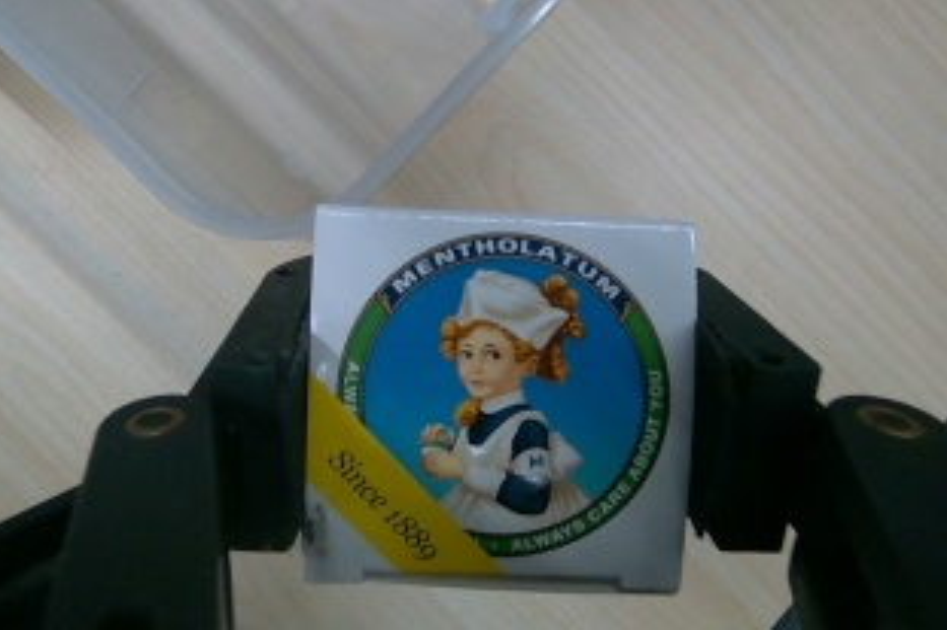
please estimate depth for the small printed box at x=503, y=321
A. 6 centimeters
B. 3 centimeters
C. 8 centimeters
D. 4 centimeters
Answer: C. 8 centimeters
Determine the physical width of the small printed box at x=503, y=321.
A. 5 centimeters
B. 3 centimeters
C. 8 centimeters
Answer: A. 5 centimeters
